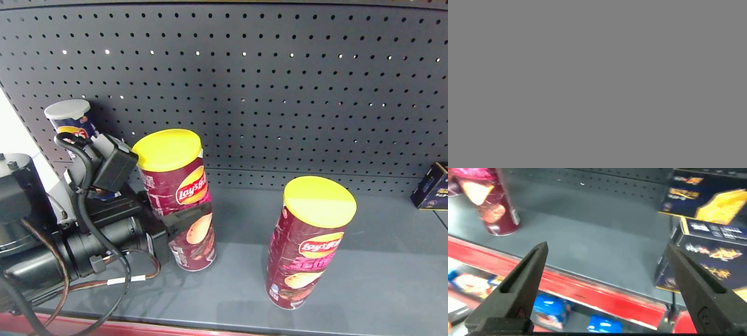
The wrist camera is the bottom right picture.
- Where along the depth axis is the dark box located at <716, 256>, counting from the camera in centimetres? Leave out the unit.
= 16.8
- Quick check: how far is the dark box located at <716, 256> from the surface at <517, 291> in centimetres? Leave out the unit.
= 19.7
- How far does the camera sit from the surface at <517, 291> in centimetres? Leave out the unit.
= 7.5
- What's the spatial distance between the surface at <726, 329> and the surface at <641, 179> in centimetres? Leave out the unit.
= 41.2
